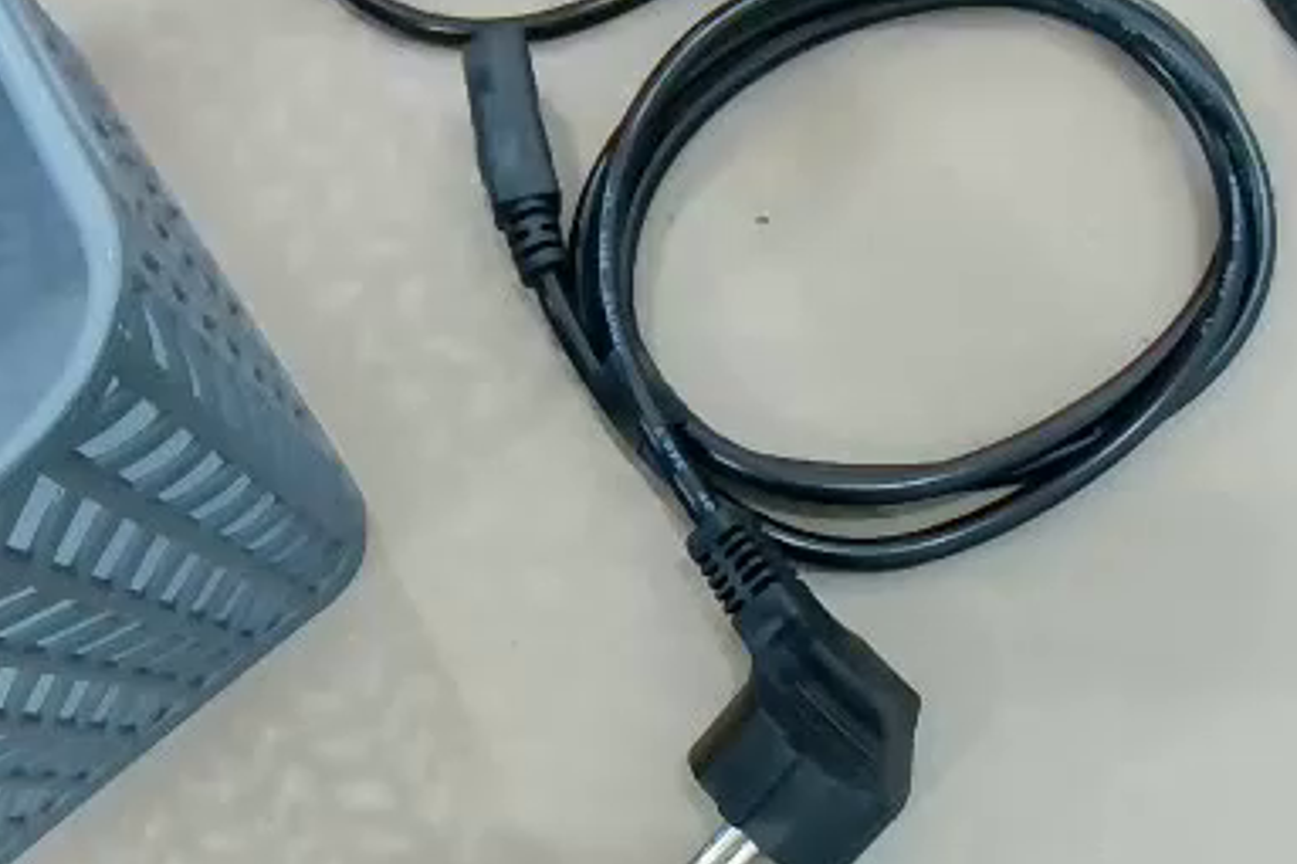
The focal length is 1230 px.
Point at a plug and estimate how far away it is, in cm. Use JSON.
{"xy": [804, 767], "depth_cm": 20.5}
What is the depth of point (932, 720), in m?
0.24
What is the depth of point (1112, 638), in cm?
23.7
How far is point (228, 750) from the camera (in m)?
0.26
